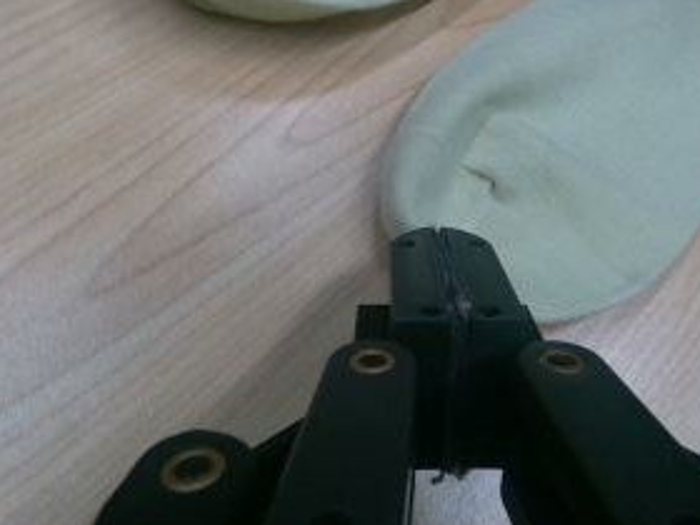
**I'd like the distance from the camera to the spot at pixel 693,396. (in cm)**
I'd say 11.3 centimeters.

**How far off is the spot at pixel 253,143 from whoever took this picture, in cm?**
Roughly 12.1 centimeters.

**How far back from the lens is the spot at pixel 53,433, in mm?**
The camera is 93 millimeters from the spot at pixel 53,433.

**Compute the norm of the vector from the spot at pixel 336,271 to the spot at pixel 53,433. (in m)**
It's about 0.057 meters.

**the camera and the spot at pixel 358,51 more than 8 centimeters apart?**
Yes.

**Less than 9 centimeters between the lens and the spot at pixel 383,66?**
No.

